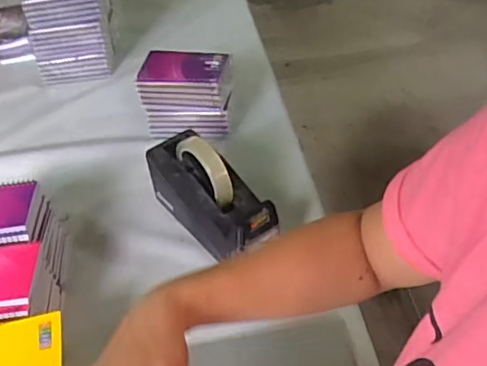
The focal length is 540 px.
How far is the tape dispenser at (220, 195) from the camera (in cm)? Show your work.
Edge pixels: (157, 144), (256, 243)
Actual span ~ 17.8 cm
Span in the image = sqrt((256 - 157)**2 + (243 - 144)**2) = 140 px
Depth = focal length * actual span / span in the image = 540 * 17.8 / 140 = 68.7 cm
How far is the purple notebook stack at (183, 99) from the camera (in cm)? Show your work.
Edge pixels: (137, 91), (232, 91)
Actual span ~ 15.0 cm
Span in the image = 232 - 137 = 95 px
Depth = focal length * actual span / span in the image = 540 * 15.0 / 95 = 85.3 cm
